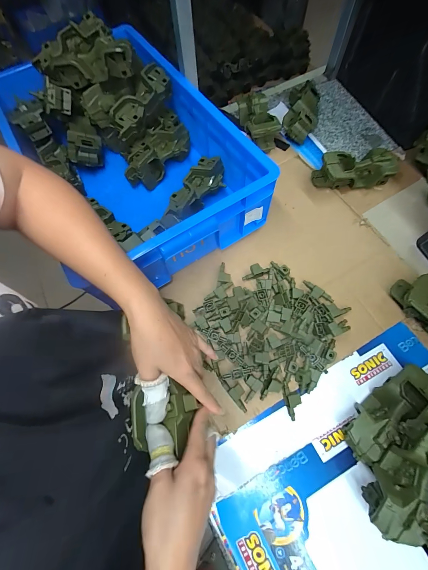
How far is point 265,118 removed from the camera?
63.9 centimetres

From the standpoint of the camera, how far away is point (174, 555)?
18.9 centimetres

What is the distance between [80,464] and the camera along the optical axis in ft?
0.607

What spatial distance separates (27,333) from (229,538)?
44.6 cm

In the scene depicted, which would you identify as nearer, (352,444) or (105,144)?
(352,444)

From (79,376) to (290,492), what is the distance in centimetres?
40.6

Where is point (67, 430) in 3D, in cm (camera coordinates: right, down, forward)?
(-10.6, 10.5, 18.3)

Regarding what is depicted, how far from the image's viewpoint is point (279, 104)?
2.391 ft

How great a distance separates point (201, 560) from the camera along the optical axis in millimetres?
874

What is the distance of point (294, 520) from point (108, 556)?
330 mm

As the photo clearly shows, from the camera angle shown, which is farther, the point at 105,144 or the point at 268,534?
the point at 105,144

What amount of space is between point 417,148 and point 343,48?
37.9cm

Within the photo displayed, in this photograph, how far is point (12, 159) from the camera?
0.253 m

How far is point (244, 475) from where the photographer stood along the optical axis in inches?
16.53

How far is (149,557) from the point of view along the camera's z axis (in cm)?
19.2

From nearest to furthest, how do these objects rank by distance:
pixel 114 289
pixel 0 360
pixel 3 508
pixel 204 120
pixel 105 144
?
pixel 3 508 < pixel 0 360 < pixel 114 289 < pixel 204 120 < pixel 105 144

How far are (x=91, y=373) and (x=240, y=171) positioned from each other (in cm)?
47.8

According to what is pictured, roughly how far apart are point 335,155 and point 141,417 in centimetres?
64.3

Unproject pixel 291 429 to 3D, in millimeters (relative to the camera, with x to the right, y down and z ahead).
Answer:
(135, 254, 446)

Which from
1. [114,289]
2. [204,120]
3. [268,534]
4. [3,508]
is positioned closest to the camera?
[3,508]

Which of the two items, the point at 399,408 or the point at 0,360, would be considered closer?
the point at 0,360

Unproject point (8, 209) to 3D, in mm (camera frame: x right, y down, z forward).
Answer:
(-216, -79, 267)

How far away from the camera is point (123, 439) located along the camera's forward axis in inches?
9.78
